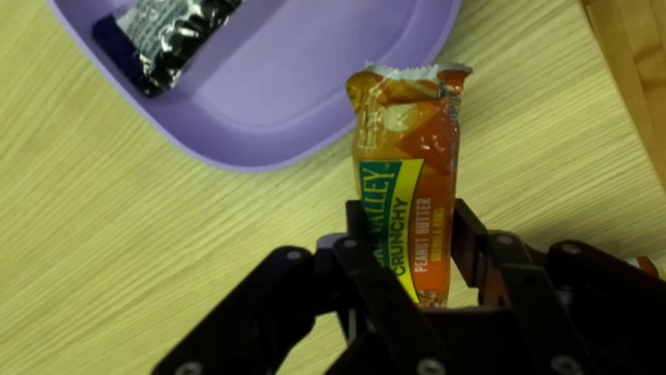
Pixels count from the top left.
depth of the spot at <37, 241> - 30 cm
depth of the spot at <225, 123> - 24 cm
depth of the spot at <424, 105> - 14 cm
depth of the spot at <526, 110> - 22 cm
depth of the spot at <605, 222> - 25 cm
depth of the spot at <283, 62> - 22 cm
